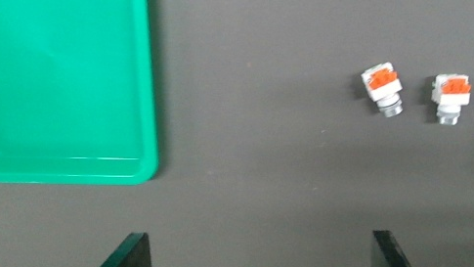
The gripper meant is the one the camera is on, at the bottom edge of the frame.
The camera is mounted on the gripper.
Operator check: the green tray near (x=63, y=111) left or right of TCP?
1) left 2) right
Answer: 1) left
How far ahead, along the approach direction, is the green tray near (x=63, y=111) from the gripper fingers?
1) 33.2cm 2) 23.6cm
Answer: 1) 33.2cm
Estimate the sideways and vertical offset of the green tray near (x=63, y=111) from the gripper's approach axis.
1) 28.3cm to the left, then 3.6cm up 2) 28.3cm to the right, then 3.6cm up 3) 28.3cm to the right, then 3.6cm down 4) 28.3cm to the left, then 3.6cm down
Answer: 1) 28.3cm to the left, then 3.6cm up
